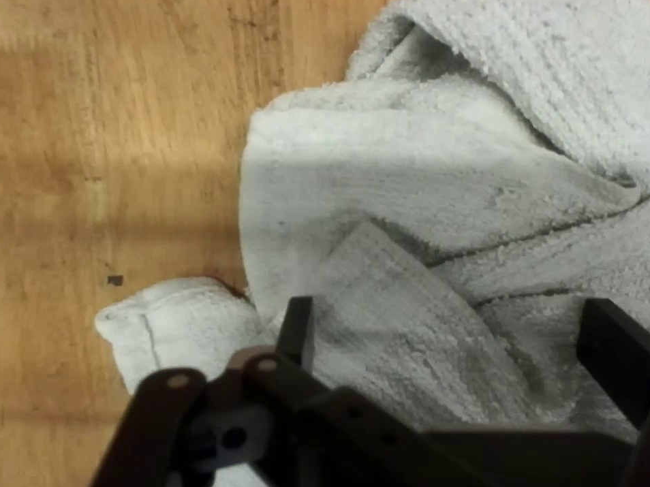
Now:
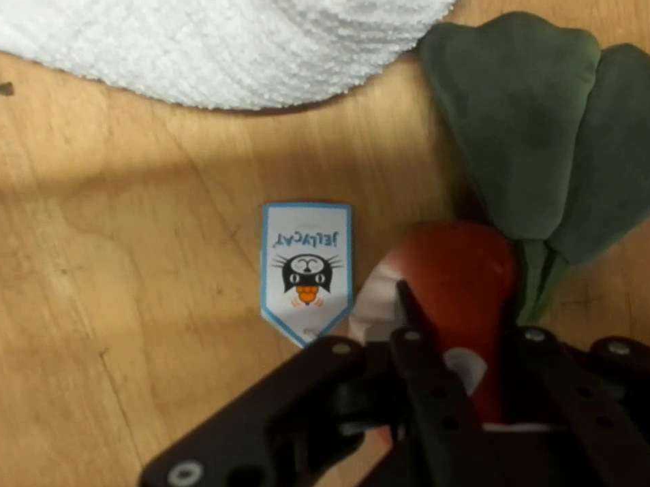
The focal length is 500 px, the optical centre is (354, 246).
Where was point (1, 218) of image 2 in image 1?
[80, 377]
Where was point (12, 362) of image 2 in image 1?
out of view
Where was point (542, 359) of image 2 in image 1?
on the gripper
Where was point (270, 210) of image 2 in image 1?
hidden
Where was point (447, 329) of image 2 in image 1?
moved
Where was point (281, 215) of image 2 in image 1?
hidden
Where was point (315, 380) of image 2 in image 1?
on the gripper
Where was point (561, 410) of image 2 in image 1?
on the gripper
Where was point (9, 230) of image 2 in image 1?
[84, 389]
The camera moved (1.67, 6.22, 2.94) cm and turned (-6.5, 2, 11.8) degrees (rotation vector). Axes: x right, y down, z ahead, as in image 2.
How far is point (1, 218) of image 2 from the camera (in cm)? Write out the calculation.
In image 1: (80, 377)
Lens distortion: small
Corrected for the turn = (80, 377) rotated by (6.5, -2, -11.8) degrees = (92, 374)
Shift in y = 374 - 218 = 156 px
Pixels from centre = 374 - 246 = 128 px
Depth = (focal length * move down - pixels from centre * move ahead) / shift = (500 * 6.22 - 128 * 2.94) / 156 = (3110 - 376.32) / 156 = 2733.68 / 156 = 17.5 cm
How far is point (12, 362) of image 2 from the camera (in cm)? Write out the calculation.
In image 1: out of view, so can't triangulate
Depth ~ 18.7 cm
